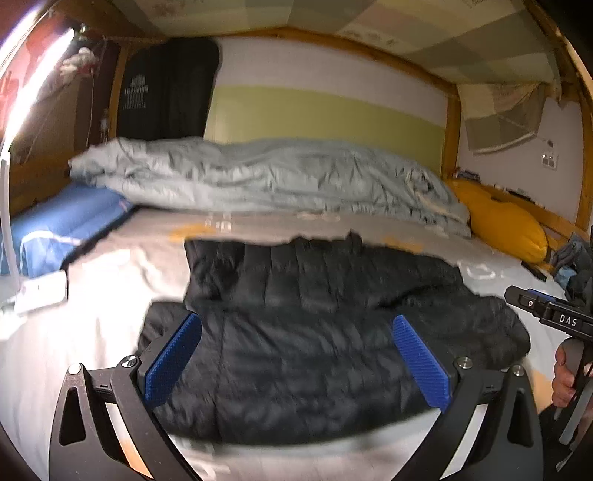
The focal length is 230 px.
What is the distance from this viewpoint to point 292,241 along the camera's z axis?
1.694ft

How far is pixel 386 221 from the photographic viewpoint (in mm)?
831

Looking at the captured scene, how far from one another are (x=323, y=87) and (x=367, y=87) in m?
0.261

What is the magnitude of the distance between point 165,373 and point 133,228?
635 mm

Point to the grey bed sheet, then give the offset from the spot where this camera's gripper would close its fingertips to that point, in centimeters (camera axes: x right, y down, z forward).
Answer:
(111,281), offset (-32.2, 2.5, 17.2)

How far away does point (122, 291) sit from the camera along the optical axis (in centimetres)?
28.6

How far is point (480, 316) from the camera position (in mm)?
251

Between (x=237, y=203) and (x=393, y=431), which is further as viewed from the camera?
(x=237, y=203)

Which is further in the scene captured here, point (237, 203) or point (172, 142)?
point (172, 142)

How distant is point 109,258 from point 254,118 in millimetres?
927

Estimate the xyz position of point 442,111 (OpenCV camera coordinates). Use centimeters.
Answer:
(99.0, -90.9, 108.5)

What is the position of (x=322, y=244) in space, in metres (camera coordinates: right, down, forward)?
(0.064, -0.006, 0.526)

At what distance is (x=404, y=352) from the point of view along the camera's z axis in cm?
9.4

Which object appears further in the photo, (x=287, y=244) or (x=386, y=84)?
(x=386, y=84)

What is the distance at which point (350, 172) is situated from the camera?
91.6 cm

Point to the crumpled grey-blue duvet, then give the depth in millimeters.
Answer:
(267, 177), 764 millimeters

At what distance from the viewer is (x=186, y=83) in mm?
787

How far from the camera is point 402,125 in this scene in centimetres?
110.5

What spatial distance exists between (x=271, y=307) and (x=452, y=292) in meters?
0.343
